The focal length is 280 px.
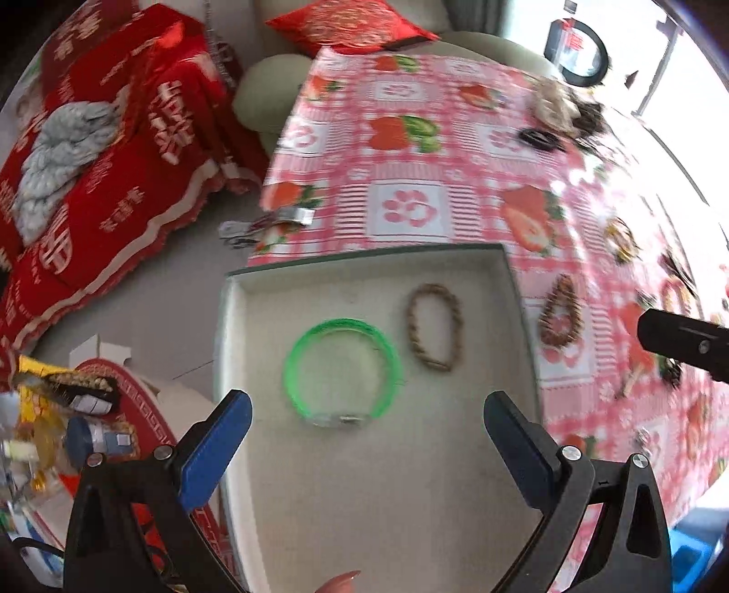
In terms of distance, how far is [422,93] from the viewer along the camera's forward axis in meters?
0.31

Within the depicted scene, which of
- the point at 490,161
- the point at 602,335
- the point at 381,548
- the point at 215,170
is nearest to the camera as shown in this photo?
the point at 381,548

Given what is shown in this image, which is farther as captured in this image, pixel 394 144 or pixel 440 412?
pixel 394 144

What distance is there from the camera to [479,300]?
0.663ft

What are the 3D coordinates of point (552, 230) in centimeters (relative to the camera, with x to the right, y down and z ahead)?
(18.1, -8.0, 22.4)

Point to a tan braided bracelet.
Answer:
[434,326]

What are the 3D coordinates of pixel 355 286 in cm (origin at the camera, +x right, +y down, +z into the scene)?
(-1.0, -1.9, 21.3)

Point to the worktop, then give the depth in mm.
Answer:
(410, 151), 266 mm

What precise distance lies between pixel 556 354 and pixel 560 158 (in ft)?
0.85

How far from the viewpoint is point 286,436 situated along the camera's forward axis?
181 mm

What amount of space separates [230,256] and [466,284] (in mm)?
888

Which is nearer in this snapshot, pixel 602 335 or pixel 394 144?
pixel 602 335

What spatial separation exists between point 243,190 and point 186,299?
0.43m

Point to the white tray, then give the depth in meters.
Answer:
(513, 292), 0.179 meters

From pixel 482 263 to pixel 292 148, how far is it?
0.791 feet

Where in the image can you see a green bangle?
[342,372]

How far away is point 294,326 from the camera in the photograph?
0.682 feet

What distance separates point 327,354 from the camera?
19.7cm

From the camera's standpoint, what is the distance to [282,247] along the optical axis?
24.2cm

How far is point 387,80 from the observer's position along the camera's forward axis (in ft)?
1.09

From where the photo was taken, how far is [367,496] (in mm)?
163
